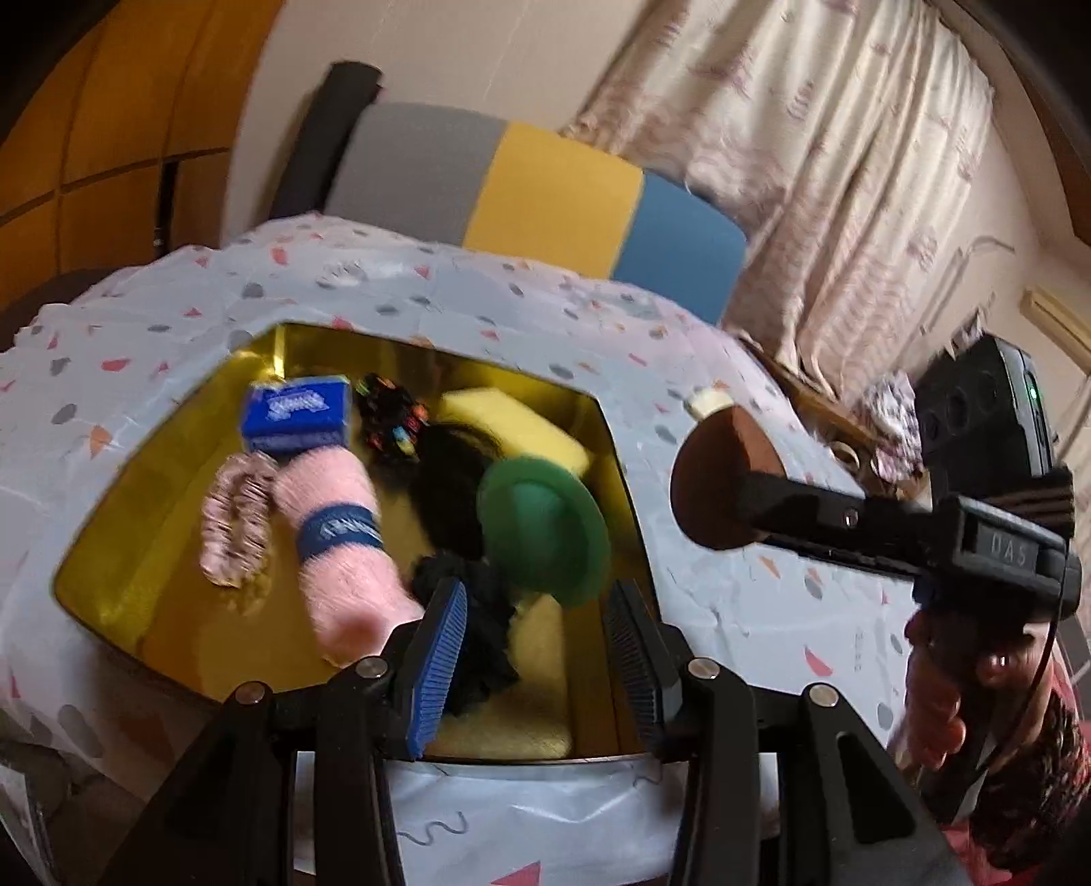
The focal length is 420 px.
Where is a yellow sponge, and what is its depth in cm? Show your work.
Position in the image: (520, 432)
Edges: (448, 393), (586, 470)
Apparent size = √((586 - 448)² + (470 - 393)²) = 158 px
Real size ≈ 10.8 cm
Depth = focal length × real size / apparent size = 420 × 10.8 / 158 = 28.7 cm
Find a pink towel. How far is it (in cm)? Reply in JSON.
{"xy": [358, 601], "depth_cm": 15.4}
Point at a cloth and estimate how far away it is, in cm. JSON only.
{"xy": [191, 315], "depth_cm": 31.8}
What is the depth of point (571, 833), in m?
0.140
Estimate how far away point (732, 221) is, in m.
1.011
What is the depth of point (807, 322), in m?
1.123
